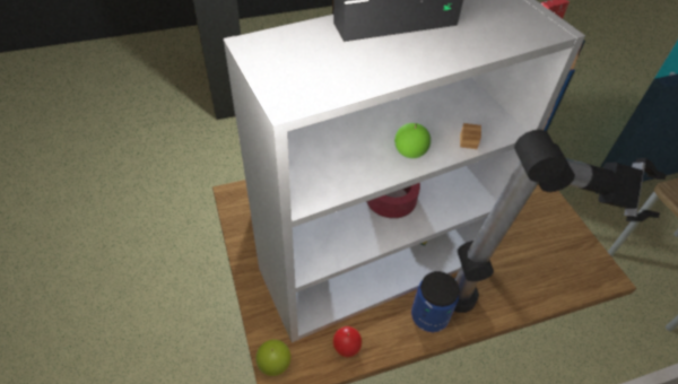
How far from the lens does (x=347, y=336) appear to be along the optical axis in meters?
1.074

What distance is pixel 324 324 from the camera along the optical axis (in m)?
1.134

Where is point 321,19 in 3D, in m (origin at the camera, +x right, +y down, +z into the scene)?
(-0.028, -0.271, 0.802)

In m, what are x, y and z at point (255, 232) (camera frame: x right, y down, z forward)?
(-0.179, 0.086, 1.091)

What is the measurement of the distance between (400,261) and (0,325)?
1.721 meters

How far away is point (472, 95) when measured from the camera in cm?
102.2

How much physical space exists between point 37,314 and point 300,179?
5.704 ft

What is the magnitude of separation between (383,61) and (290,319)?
22.24 inches

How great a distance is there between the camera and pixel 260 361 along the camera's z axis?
1.035m

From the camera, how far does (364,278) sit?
1.216 m

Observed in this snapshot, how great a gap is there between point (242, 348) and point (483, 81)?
143.7cm

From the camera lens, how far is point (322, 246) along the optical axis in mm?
1020

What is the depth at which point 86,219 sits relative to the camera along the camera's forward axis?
2367mm

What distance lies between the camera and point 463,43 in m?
0.771

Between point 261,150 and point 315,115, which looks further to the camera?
point 261,150

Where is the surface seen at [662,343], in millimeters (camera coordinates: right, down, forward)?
(1302, 613, 2070)

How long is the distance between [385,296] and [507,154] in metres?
0.424

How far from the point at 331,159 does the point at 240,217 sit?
53.0cm

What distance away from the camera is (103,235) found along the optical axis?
7.586ft
